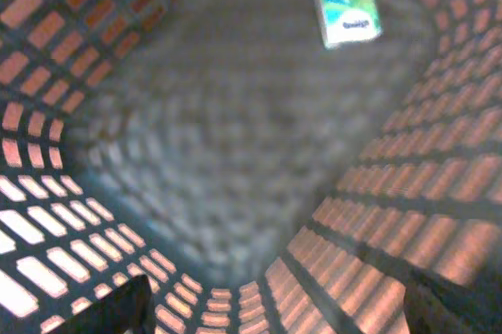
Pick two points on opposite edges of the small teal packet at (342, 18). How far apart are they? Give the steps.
Actual size ≈ 6.3 cm
Edge pixels: (319, 23), (377, 11)
Size in pixels = sqrt((377 - 319)^2 + (23 - 11)^2) = 59 px
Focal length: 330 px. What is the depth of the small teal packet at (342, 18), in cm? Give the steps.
Depth = focal length * actual size / size in pixels = 330 * 6.3 / 59 = 35.2 cm
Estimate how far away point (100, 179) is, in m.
0.303
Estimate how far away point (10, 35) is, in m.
0.215
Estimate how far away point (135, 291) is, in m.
0.085
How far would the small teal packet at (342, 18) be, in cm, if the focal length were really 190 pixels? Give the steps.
Depth = focal length * actual size / size in pixels = 190 * 6.3 / 59 = 20.3 cm
